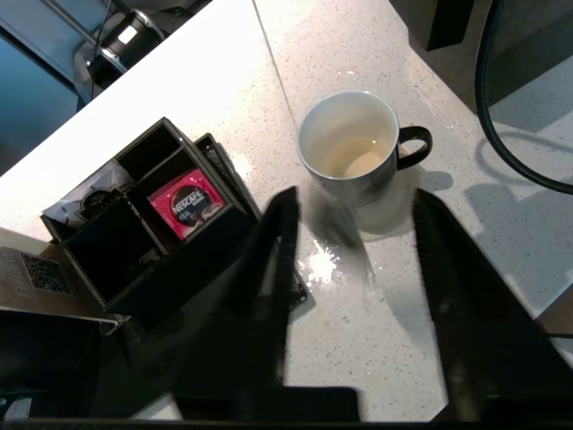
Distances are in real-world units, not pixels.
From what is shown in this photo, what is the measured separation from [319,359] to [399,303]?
9.6 cm

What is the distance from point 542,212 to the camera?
1.168 ft

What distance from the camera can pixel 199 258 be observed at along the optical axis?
16.67 inches

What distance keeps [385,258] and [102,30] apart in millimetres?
1215

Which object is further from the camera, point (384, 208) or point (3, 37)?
point (3, 37)

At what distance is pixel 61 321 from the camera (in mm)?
414

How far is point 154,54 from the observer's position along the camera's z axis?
0.594 metres

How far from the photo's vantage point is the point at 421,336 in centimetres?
35.5

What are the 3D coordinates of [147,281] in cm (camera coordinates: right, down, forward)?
(-13.6, 6.6, 40.0)

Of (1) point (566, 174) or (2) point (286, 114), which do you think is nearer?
(1) point (566, 174)

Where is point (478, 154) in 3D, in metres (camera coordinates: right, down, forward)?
(0.205, -0.065, 0.396)

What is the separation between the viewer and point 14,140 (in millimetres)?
1578

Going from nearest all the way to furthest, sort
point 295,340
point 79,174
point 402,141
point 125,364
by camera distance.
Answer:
point 402,141, point 295,340, point 125,364, point 79,174

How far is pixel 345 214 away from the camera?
42.0 centimetres

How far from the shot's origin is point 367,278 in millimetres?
391

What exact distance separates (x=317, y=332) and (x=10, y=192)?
0.478m

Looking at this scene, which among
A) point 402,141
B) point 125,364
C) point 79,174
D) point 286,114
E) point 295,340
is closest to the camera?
point 402,141

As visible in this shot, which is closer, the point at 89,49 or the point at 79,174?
the point at 79,174

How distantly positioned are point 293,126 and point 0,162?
1.565 metres

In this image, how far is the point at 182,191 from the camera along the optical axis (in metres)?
0.430

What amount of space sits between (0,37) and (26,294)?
135.8 centimetres

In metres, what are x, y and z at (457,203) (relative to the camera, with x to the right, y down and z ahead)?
(0.177, -0.012, 0.386)

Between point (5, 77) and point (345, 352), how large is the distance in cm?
158.0
